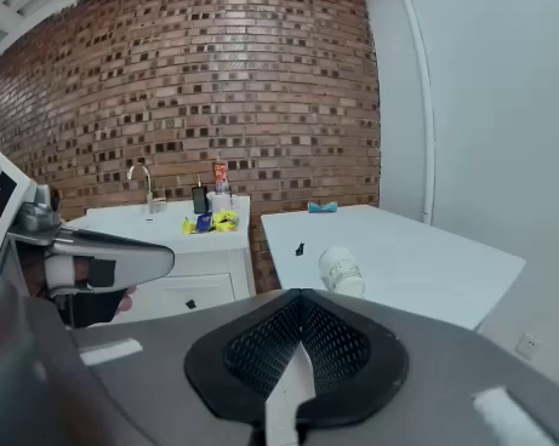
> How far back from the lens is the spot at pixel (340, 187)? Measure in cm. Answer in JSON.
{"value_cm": 104.1}
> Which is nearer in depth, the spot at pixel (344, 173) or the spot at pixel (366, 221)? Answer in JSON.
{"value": "spot at pixel (366, 221)"}
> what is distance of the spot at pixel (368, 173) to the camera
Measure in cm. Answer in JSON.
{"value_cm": 104.0}
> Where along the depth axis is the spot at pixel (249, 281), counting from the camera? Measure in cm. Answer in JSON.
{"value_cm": 62.8}
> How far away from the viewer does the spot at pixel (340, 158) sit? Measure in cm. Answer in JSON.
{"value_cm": 98.9}
